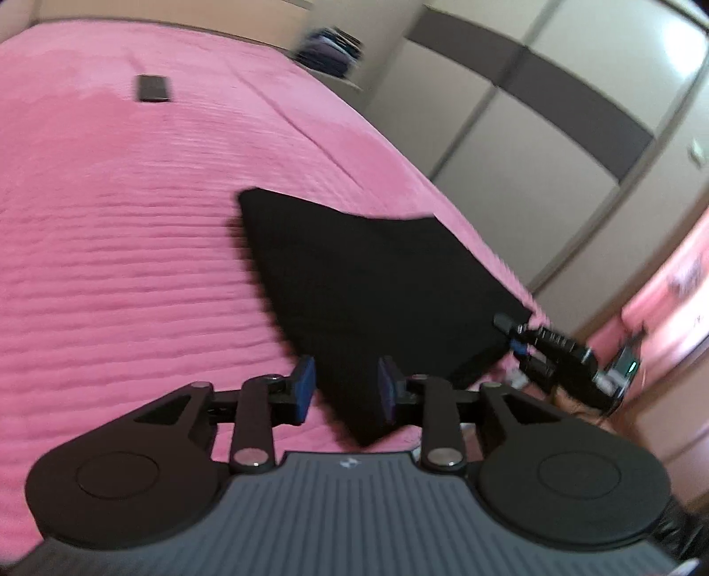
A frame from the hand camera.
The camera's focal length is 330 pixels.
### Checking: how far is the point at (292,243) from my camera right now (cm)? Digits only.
35.2

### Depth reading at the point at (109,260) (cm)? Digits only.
23.8

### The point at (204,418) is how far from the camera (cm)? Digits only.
8.0

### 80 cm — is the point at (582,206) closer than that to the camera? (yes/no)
No.

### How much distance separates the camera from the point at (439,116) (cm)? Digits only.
168.6

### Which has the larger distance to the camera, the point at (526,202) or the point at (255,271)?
point at (526,202)

